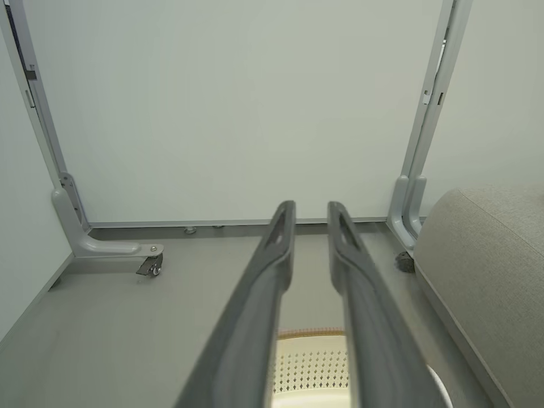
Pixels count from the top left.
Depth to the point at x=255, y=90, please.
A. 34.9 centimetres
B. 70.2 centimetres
B.
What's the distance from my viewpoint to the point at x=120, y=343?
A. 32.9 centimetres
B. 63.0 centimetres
B.
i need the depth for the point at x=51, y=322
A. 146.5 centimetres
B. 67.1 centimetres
B.
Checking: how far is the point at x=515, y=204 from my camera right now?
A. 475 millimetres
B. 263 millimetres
A.
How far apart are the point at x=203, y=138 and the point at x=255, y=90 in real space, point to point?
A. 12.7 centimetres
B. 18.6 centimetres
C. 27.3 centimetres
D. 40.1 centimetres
B.
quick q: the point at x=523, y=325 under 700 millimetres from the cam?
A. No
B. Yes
B.
